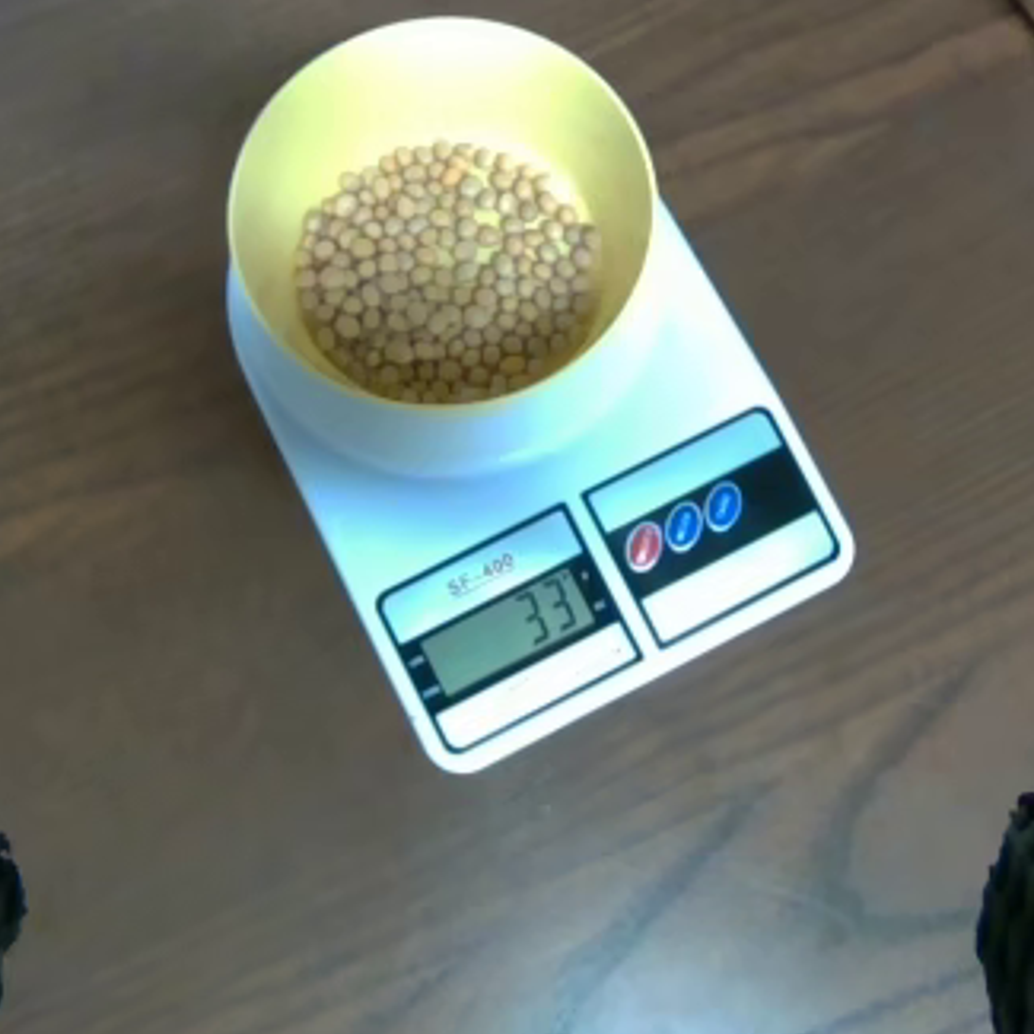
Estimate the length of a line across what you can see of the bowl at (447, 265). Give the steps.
True size ≈ 13.0 cm
Opposite edges: (440, 20), (440, 472)
Size in the image = 472 − 20 = 452 px
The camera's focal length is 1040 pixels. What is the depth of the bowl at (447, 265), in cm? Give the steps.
Distance from the camera = focal length × true size ÷ size in the image = 1040 × 13.0 ÷ 452 = 29.9 cm
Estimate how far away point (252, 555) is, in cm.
34.7
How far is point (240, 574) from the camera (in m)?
0.346
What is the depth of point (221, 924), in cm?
32.0
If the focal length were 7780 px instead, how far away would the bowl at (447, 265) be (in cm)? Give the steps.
Distance from the camera = focal length × true size ÷ size in the image = 7780 × 13.0 ÷ 452 = 223.8 cm
